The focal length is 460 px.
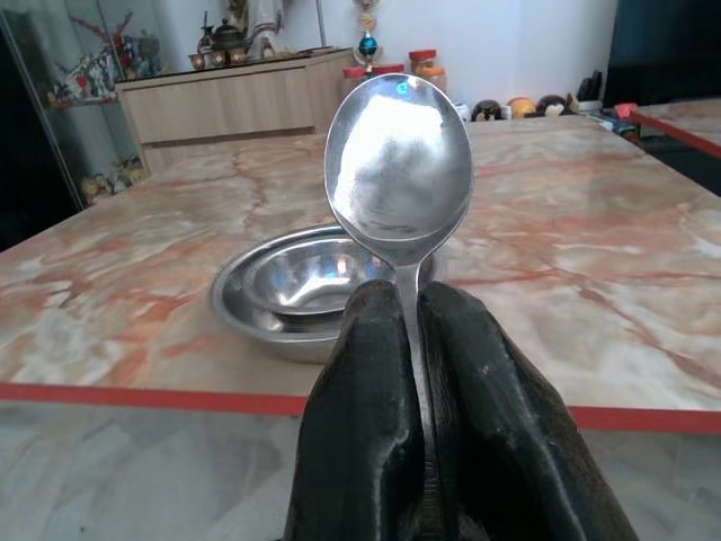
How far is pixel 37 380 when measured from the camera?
1.087ft

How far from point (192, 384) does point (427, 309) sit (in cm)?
26.9

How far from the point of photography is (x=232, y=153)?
3.216ft

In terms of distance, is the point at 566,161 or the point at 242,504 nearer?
the point at 566,161

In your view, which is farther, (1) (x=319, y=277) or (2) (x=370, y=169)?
(1) (x=319, y=277)

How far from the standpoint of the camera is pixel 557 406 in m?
0.063

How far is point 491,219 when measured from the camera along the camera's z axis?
52.3cm

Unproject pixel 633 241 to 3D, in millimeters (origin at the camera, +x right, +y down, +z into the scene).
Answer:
(267, -22, 440)

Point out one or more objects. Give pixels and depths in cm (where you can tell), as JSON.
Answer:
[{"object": "spoon", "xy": [399, 170], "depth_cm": 12.8}, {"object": "white wall", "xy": [486, 40]}, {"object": "wooden sideboard", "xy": [225, 103]}]

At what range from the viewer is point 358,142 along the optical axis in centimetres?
13.0

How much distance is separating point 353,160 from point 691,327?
304 mm

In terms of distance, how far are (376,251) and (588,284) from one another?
1.040 feet

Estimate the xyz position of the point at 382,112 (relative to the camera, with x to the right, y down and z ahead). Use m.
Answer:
(0.007, -0.044, 0.131)

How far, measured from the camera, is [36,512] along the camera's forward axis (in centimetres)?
107.5

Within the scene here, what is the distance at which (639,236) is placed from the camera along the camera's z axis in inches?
17.68

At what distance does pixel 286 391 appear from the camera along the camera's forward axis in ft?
0.961

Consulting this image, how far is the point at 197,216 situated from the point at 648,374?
0.558 metres
